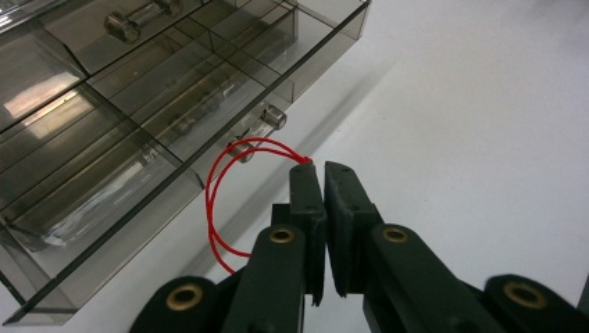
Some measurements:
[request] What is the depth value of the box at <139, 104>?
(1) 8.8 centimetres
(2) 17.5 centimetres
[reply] (2) 17.5 centimetres
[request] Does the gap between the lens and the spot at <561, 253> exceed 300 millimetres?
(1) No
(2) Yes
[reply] (1) No
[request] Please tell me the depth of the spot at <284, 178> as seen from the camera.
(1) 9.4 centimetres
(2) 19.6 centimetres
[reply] (2) 19.6 centimetres
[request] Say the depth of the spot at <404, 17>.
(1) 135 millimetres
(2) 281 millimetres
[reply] (2) 281 millimetres
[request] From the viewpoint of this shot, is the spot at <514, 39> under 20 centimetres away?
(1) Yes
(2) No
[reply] (2) No
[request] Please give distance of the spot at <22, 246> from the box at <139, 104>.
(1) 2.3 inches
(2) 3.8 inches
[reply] (2) 3.8 inches
